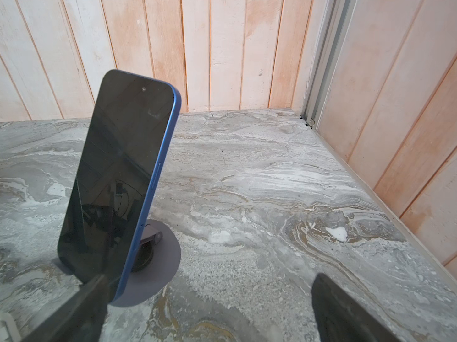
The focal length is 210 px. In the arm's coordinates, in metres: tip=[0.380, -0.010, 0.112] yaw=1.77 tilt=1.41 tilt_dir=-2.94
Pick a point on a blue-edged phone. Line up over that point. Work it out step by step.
Blue-edged phone: pixel (136, 109)
Where the gripper would land: below the picture
Gap right in the picture ≈ -0.045 m
Gap up in the picture ≈ 0.090 m
Picture right, in the arm's axes = (cos(yaw), sin(yaw)) = (cos(1.77), sin(1.77)) = (-0.198, 0.980)
Picture up, in the arm's axes = (-sin(yaw), cos(yaw)) = (-0.980, -0.198)
Move = gap right * picture right + gap up * picture up = -0.045 * (-0.198, 0.980) + 0.090 * (-0.980, -0.198) = (-0.079, -0.062) m
Target = tip + move = (0.380, -0.010) + (-0.079, -0.062) = (0.301, -0.072) m
Distance to move = sqrt((-0.079)^2 + (-0.062)^2) = 0.100 m
Lined up to begin with (within 0.02 m)? 0.100 >= 0.02, so no
